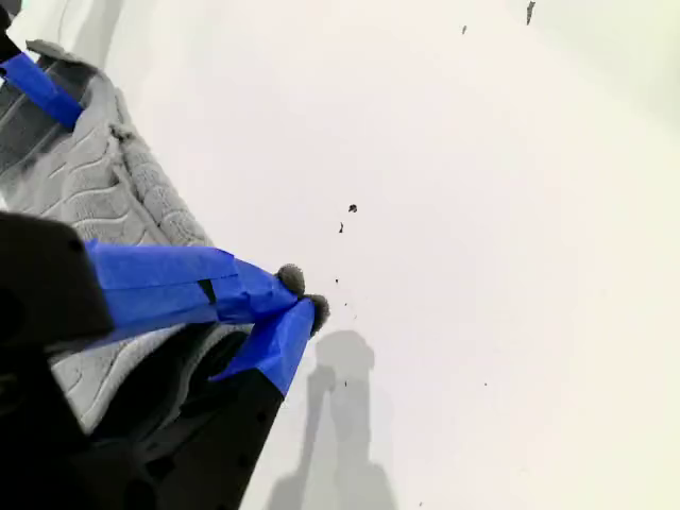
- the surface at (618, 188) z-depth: 0.130 m
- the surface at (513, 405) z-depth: 0.126 m
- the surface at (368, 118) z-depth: 0.184 m
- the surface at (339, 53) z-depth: 0.203 m
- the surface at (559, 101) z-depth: 0.147 m
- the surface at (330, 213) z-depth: 0.177 m
